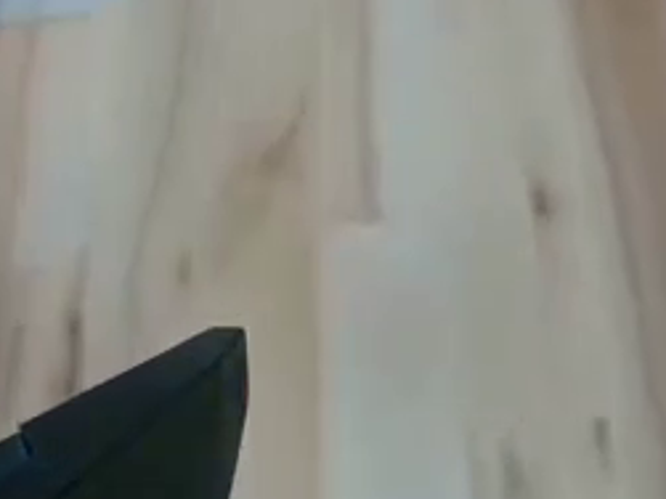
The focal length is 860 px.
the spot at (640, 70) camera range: 286 millimeters
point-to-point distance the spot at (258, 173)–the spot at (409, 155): 53 millimeters
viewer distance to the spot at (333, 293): 276 millimeters
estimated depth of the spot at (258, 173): 301 millimeters
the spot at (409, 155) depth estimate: 291 millimeters
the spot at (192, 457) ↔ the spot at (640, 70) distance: 245 millimeters
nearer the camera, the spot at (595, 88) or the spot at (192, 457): The spot at (192, 457)
